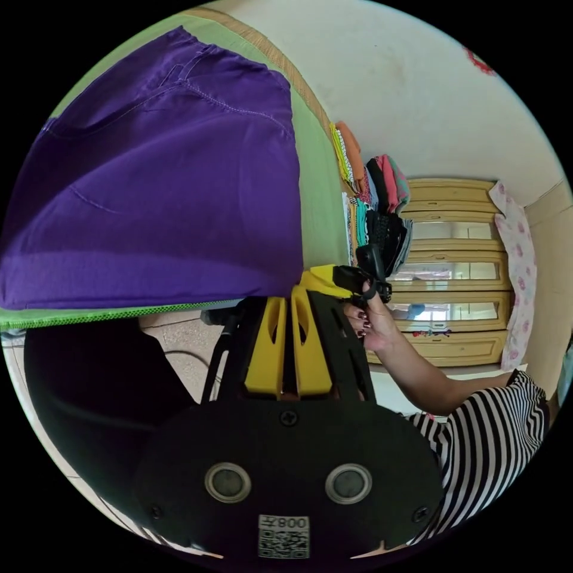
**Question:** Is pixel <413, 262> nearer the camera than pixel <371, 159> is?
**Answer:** no

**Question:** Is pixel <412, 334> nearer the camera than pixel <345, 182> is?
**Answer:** no

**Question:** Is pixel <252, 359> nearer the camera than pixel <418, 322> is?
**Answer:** yes

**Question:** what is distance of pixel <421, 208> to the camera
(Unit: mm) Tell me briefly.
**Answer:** Along the camera's viewing axis, pixel <421, 208> is 1079 mm out.

